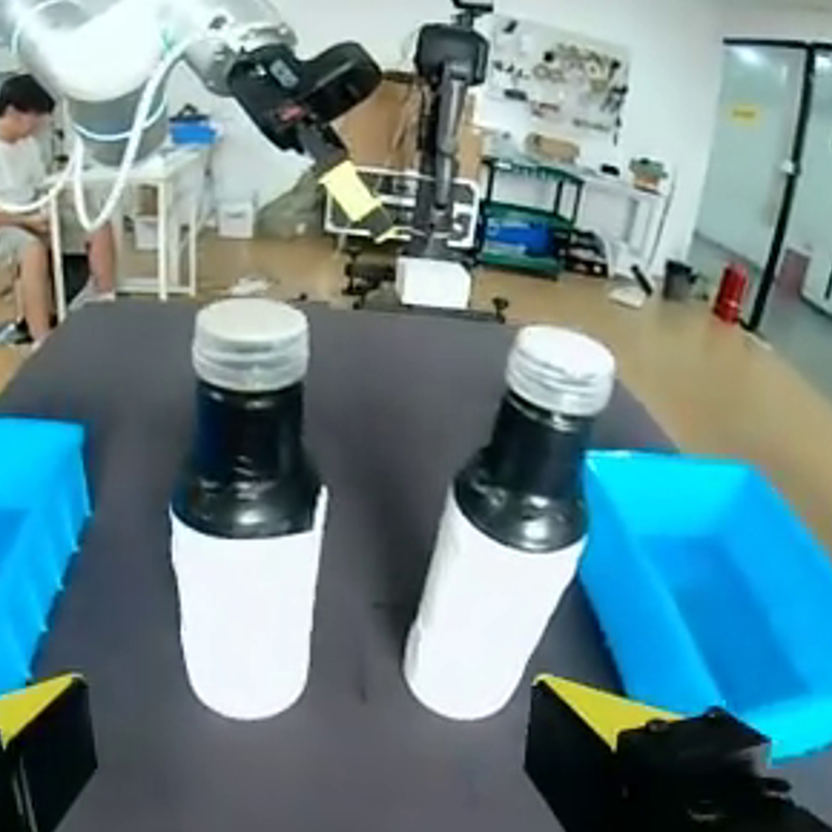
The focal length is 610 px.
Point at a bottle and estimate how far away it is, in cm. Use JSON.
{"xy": [514, 523], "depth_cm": 23.1}
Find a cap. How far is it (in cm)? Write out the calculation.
Pixel: (245, 337)
Edge pixels: (193, 345), (308, 345)
Size in pixels = 308 − 193 = 115 px
Real size ≈ 3.8 cm
Distance from the camera = focal length × real size / size in pixels = 610 × 3.8 / 115 = 20.2 cm
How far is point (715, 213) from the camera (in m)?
3.837
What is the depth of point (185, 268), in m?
2.970
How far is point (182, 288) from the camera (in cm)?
292.4
